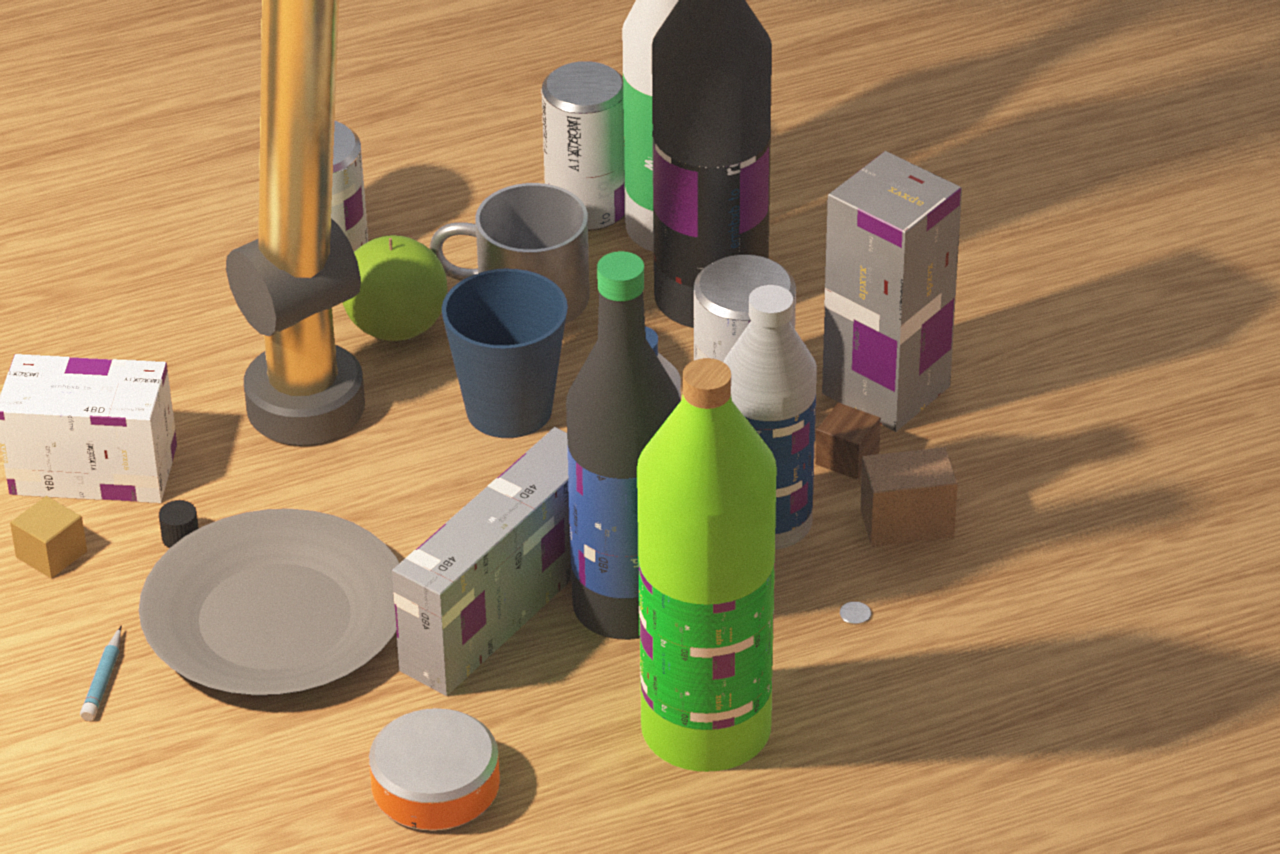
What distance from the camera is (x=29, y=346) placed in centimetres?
276.8

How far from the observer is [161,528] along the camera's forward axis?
2.591m

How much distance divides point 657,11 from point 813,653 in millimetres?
519

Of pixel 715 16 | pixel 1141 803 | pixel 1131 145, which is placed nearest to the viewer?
pixel 1141 803

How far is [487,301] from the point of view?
268.4 centimetres

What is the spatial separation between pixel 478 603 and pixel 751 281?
1.125 ft

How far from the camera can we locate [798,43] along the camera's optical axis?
3.056 meters

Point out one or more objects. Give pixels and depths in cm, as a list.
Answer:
- cube [48, 536]: 255.5 cm
- can [586, 138]: 280.2 cm

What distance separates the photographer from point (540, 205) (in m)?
2.799

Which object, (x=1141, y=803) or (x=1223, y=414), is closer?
(x=1141, y=803)

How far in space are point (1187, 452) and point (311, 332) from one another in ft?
2.114

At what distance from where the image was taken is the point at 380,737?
2.406 metres

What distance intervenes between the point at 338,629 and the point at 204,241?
1.510ft

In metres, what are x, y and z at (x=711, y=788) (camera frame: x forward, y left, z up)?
(2.416, -0.047, -0.240)

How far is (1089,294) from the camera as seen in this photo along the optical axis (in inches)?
110.29

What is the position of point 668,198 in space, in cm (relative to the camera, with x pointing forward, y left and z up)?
(270.8, -2.1, 17.0)

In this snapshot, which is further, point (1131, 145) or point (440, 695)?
point (1131, 145)

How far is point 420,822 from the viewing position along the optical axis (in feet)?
7.812
